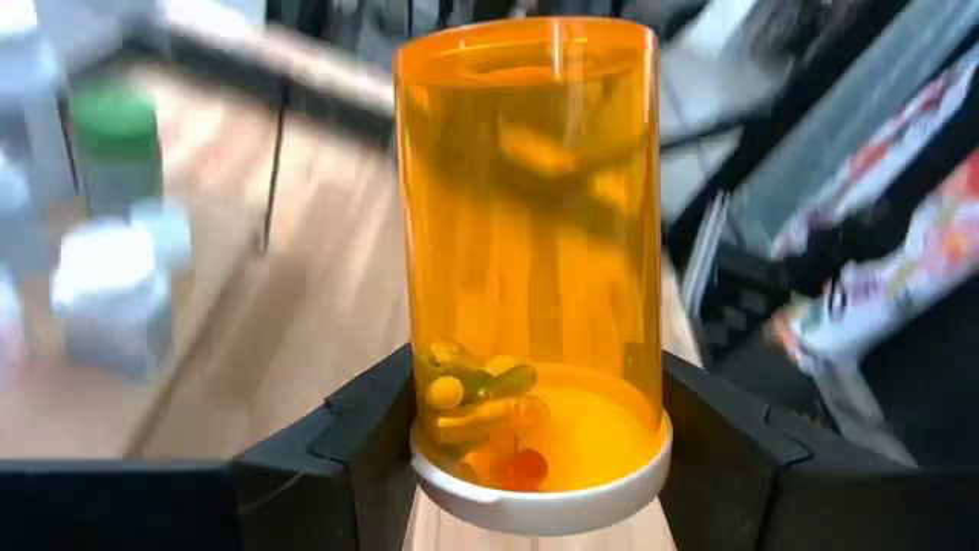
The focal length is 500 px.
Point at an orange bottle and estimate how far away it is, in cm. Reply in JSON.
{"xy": [528, 247], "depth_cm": 7.1}
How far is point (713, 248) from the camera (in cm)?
68.6
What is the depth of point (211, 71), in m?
0.574
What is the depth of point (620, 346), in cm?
7.6
